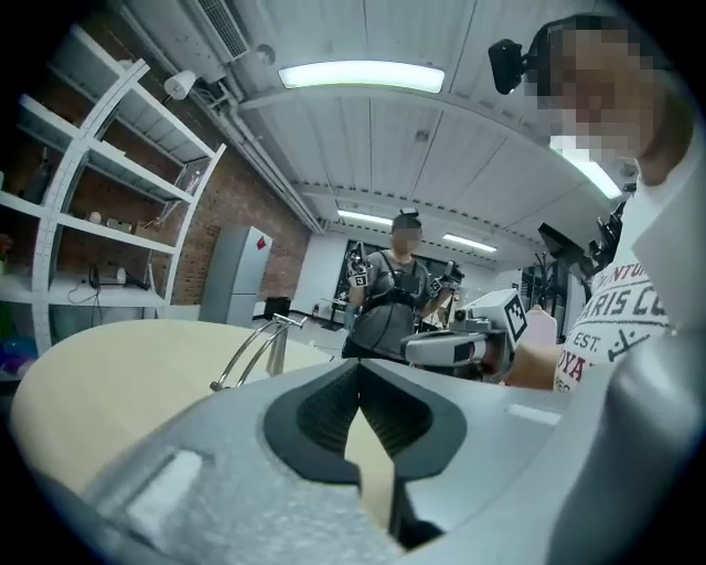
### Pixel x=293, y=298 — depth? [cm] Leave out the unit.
440

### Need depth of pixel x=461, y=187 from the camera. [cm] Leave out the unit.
192

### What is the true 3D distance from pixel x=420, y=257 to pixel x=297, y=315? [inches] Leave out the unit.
146

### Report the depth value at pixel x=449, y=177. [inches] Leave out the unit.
72

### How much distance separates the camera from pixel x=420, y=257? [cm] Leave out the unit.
436

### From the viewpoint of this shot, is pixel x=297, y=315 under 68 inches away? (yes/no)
no

